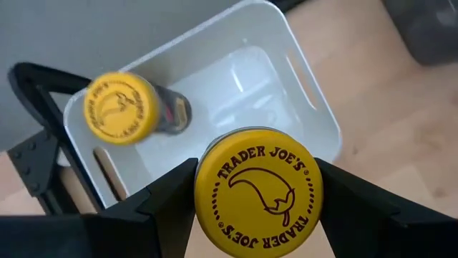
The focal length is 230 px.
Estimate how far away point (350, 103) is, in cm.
24.6
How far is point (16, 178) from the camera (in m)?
0.276
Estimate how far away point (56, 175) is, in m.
0.273
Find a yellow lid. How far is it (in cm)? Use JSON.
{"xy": [259, 193], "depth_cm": 8.1}
